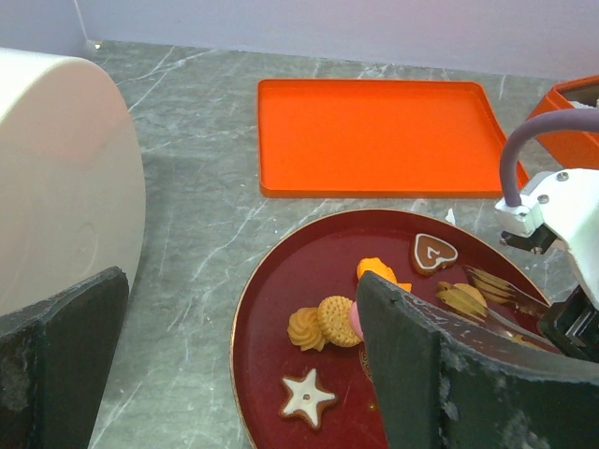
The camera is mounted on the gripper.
Moving the heart over to the star requires a horizontal shift in the frame to the left.
Carrying the heart to the dark red plate at pixel (303, 273) means a horizontal move to the left in the frame.
The vertical direction in the picture that takes the dark red plate at pixel (303, 273) to the star is down.
